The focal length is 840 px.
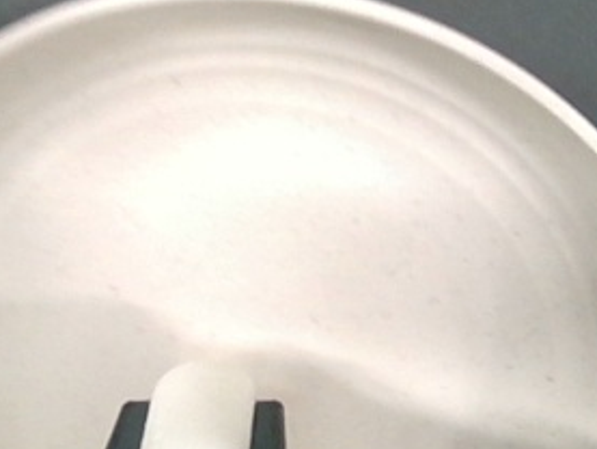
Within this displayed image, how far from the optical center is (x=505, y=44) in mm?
168

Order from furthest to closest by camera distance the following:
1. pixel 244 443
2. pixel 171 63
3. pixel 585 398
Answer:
1. pixel 585 398
2. pixel 171 63
3. pixel 244 443

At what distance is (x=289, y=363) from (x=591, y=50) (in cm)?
9.2

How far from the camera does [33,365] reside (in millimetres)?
193

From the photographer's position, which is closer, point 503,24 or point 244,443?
point 244,443

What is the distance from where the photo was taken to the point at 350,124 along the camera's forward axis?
0.565 feet

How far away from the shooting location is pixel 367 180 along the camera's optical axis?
176 millimetres

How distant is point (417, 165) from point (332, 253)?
0.03 metres

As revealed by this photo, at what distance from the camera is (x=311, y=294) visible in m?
0.18

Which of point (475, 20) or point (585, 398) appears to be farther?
point (585, 398)

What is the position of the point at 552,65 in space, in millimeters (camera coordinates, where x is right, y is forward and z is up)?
(51, 169, 32)

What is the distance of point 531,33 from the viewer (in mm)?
168

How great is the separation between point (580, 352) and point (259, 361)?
0.07 metres

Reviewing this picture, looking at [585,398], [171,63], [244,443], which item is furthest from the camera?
[585,398]

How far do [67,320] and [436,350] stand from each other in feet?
0.27

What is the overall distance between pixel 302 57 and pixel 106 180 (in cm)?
4.9

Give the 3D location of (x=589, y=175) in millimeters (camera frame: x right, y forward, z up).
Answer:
(57, 167, 10)

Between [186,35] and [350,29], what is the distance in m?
0.03

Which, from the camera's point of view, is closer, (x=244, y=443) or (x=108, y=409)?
(x=244, y=443)

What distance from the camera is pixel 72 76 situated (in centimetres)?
16.7

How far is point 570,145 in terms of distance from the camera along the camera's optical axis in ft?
0.54

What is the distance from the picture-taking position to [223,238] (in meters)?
0.18

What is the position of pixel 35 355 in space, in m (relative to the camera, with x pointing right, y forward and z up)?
(-0.061, 0.192, -0.030)
